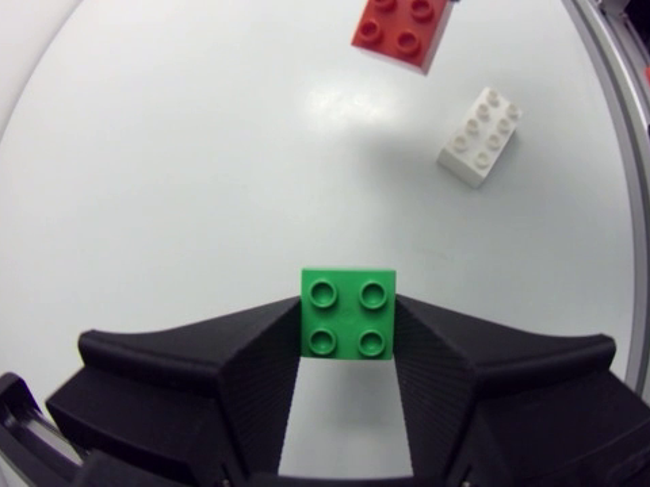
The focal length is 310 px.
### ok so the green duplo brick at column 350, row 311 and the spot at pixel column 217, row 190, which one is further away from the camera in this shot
the spot at pixel column 217, row 190

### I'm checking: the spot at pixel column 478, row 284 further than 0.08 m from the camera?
yes

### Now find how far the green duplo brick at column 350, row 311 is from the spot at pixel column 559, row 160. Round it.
approx. 0.19 m

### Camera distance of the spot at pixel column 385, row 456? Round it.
approx. 0.15 m

